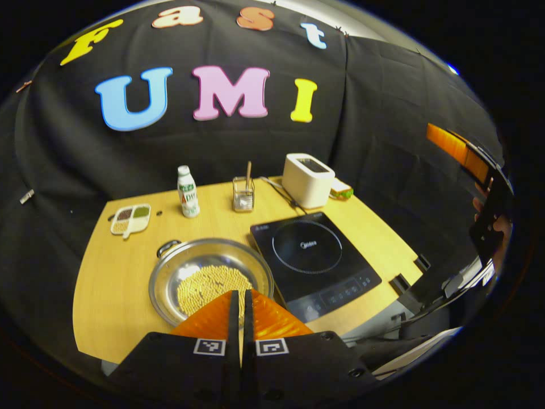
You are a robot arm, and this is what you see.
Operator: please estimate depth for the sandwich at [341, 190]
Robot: 75.8 cm
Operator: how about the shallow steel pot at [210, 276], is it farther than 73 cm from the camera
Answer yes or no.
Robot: No
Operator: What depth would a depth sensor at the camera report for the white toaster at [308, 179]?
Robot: 63.8 cm
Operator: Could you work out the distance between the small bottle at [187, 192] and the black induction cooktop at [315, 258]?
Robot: 45.2 cm
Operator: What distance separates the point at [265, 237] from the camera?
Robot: 50.0 cm
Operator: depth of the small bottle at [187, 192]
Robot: 54.7 cm
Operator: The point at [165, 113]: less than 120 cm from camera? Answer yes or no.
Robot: Yes
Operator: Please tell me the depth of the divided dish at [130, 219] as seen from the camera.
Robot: 52.5 cm
